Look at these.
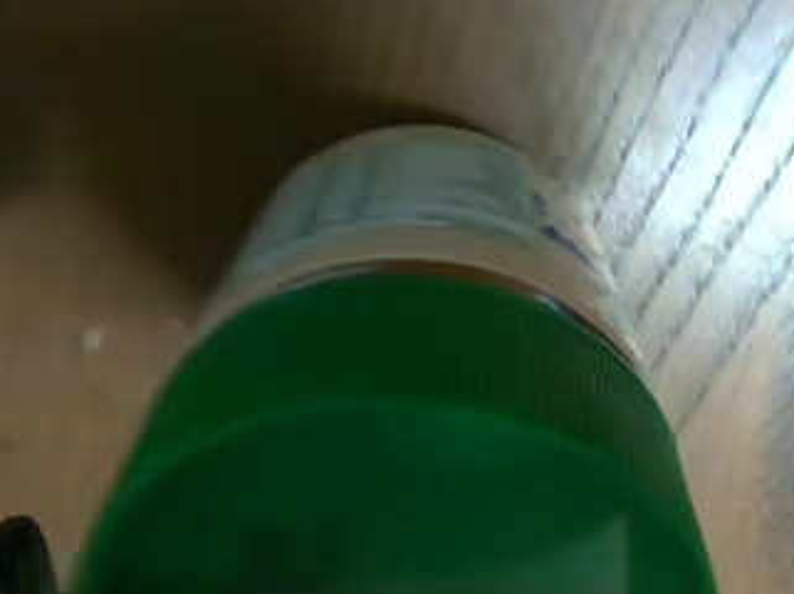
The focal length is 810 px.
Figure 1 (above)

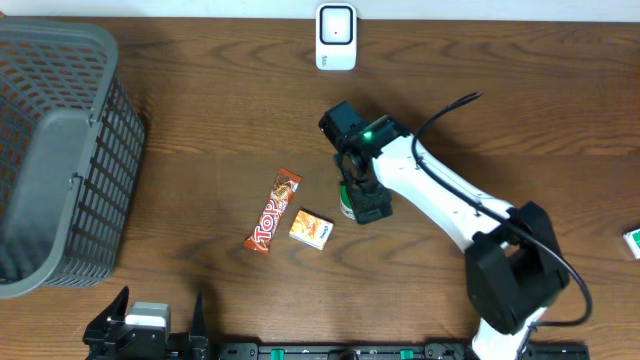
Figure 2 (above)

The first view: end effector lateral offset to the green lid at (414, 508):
Left 0.1 cm.
